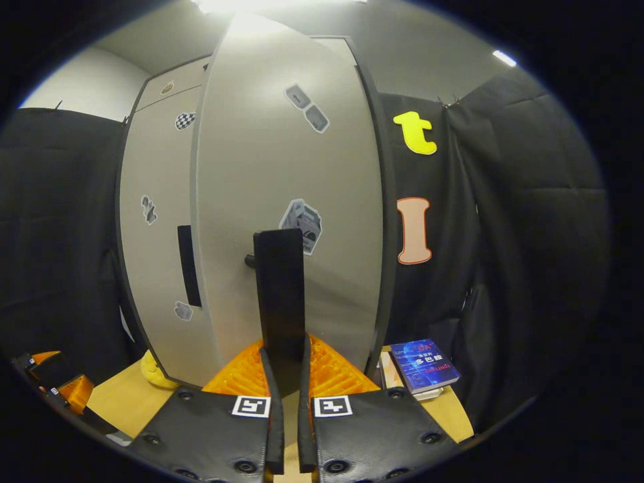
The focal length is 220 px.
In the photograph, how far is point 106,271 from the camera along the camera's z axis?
29.07 inches

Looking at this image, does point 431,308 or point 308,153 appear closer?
point 308,153

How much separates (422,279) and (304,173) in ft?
2.746

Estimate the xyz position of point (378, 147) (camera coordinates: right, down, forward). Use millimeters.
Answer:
(83, -149, 272)

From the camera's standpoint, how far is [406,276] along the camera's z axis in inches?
35.65

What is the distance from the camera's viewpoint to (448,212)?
0.861 meters

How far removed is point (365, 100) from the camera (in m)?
0.265

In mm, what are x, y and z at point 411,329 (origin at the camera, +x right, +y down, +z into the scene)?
(456, 478, 916)

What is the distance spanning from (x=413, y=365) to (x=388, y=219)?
1.829 ft

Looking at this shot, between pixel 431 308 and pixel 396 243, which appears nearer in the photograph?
pixel 396 243

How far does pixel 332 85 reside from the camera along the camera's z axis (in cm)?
26.1

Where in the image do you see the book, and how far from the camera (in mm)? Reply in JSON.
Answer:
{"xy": [422, 365], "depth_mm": 507}

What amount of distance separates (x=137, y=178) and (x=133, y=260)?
7.42 inches

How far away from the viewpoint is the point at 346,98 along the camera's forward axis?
267mm

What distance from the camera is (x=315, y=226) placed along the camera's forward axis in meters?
0.292

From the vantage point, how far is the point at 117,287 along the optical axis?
800mm

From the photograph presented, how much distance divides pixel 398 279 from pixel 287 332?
0.874 metres
